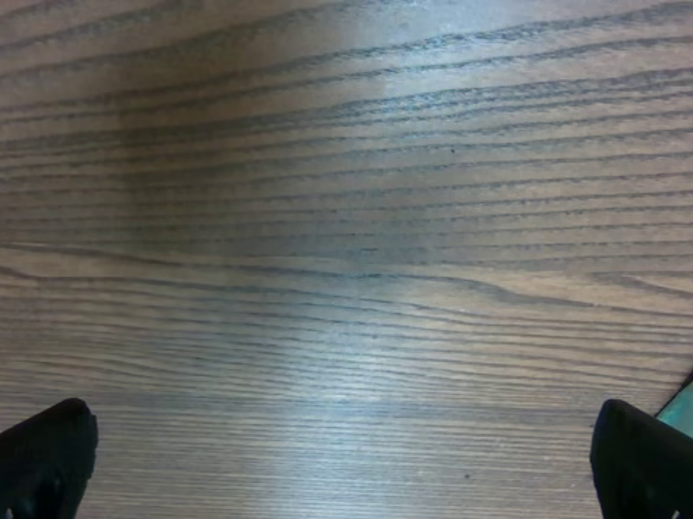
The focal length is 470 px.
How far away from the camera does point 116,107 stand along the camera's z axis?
16.3 cm

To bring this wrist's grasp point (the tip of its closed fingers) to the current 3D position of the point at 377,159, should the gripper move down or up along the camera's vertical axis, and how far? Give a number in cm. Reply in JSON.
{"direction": "up", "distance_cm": 7.1}

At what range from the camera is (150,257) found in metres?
0.186

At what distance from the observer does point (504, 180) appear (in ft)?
0.587

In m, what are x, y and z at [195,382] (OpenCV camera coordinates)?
(-0.069, 0.056, 0.213)

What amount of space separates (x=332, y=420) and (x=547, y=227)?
0.428 feet

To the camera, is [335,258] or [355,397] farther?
[355,397]

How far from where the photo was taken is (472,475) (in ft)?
0.799

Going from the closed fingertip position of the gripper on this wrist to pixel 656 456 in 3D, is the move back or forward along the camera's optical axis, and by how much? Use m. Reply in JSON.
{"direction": "back", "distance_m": 0.023}

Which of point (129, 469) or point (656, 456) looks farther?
point (129, 469)

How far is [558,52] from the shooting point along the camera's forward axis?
16.1 centimetres

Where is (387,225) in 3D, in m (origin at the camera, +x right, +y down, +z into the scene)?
(0.016, -0.013, 0.185)

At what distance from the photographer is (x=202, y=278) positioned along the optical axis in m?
0.191

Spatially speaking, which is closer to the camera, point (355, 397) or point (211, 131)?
point (211, 131)

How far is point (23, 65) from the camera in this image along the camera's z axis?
0.511 ft

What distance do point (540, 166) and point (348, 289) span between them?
8.8 centimetres

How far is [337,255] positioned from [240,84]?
0.240 feet

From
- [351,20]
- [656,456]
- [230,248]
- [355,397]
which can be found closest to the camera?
[656,456]

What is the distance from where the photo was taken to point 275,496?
0.245 metres

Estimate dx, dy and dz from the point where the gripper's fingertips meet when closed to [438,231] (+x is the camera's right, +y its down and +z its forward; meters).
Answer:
(0.039, -0.045, 0.092)

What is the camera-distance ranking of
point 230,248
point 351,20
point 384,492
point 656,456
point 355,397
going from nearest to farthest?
point 656,456
point 351,20
point 230,248
point 355,397
point 384,492

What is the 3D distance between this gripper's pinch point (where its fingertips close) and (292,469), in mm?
161

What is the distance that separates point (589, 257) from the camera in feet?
0.636

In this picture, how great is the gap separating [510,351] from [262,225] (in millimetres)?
123

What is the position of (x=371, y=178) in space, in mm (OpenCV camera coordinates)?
(9, -31, 177)

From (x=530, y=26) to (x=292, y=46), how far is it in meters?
0.080

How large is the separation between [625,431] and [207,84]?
6.07 inches
